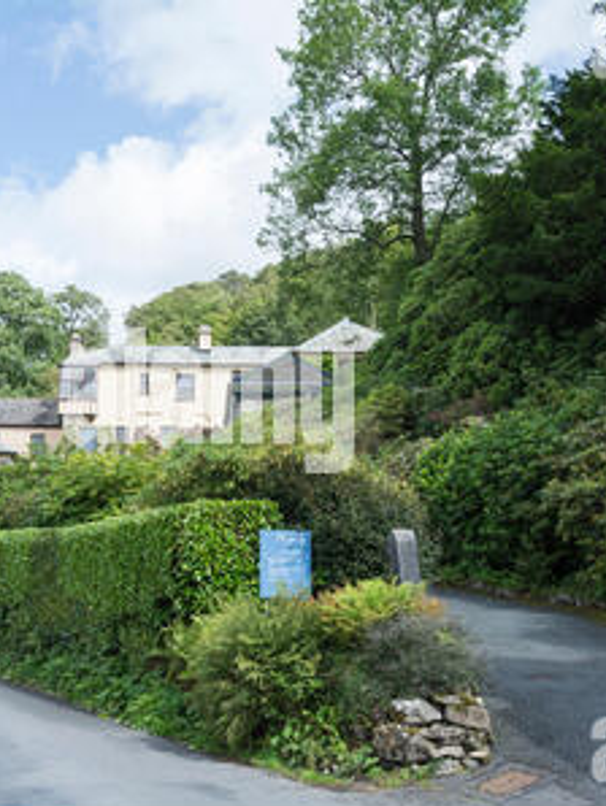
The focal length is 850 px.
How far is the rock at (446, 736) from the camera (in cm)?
818.0
